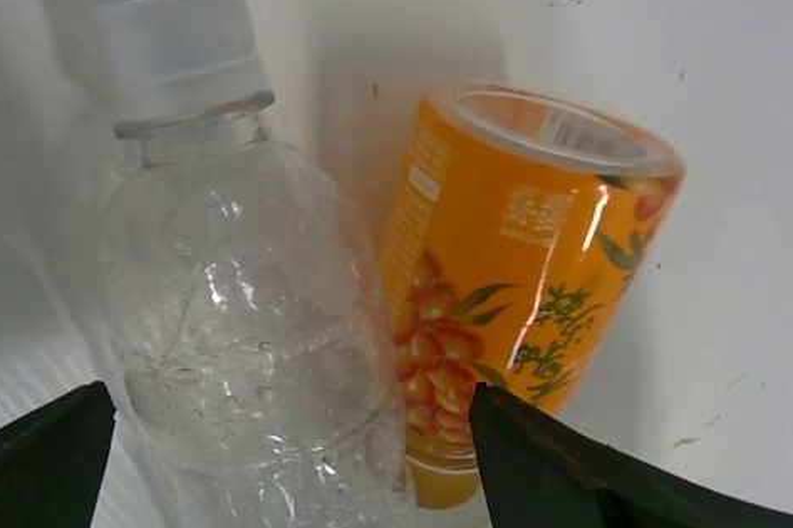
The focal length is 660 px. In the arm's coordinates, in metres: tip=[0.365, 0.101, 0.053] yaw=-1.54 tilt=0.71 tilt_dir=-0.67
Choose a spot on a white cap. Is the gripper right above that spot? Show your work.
White cap: pixel (180, 46)
Where the gripper would land: (288, 397)
Error right in the image ≈ -0.020 m
Error up in the image ≈ 0.074 m
Image right, in the arm's axes = (cos(yaw), sin(yaw)) = (cos(-1.54), sin(-1.54)) = (0.031, -1.000)
Image up, in the arm's axes = (-sin(yaw), cos(yaw)) = (1.000, 0.031)
Move = error right * image right + error up * image up = -0.020 * (0.031, -1.000) + 0.074 * (1.000, 0.031) = (0.073, 0.022) m
Target = tip + move = (0.365, 0.101) + (0.073, 0.022) = (0.438, 0.123) m
Length of the move = sqrt(0.073^2 + 0.022^2) = 0.076 m
Lined up (within 0.02 m)? 0.076 >= 0.02, so no
